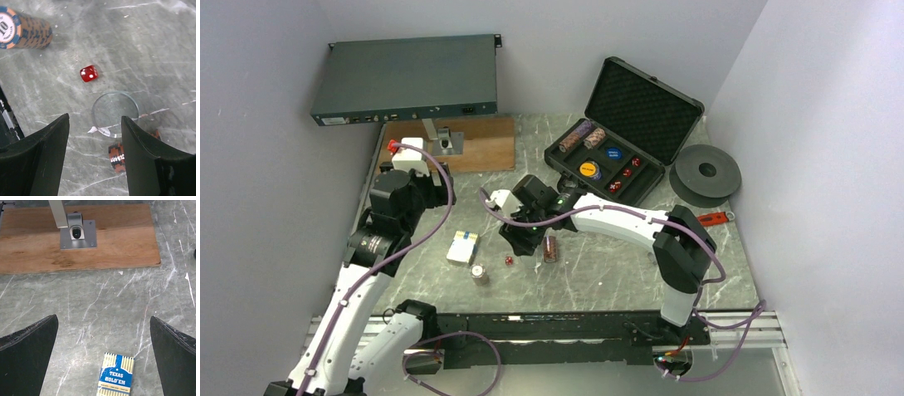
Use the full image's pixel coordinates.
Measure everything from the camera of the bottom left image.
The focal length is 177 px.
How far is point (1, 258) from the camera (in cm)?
46.2
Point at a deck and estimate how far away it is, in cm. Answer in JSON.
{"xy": [116, 373], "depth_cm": 36.1}
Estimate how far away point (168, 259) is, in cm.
49.1
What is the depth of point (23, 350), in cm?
9.1
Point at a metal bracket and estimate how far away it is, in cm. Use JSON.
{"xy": [76, 232], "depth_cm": 44.5}
